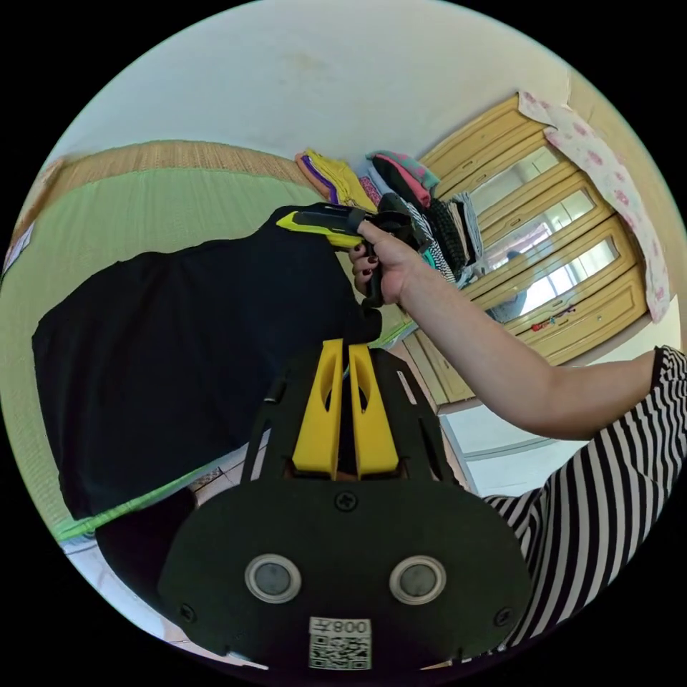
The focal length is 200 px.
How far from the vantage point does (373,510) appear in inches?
1.77

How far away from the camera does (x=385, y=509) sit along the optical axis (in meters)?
0.045

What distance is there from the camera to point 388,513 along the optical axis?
44 millimetres

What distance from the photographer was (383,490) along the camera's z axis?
50 millimetres
